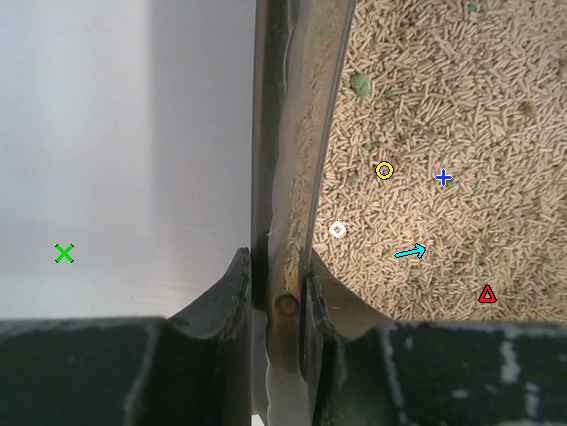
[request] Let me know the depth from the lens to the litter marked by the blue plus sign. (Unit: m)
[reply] Approx. 0.173 meters
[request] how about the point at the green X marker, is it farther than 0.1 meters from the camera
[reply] Yes
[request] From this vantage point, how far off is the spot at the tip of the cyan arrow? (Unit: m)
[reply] Approx. 0.184 meters
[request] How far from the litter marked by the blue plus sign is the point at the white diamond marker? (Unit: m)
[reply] Approx. 0.059 meters
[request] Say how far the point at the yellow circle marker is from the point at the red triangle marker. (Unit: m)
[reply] Approx. 0.097 meters
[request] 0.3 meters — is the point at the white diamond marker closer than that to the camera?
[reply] Yes
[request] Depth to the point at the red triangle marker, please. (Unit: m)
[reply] Approx. 0.194 meters
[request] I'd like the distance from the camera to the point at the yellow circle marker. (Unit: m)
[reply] Approx. 0.170 meters
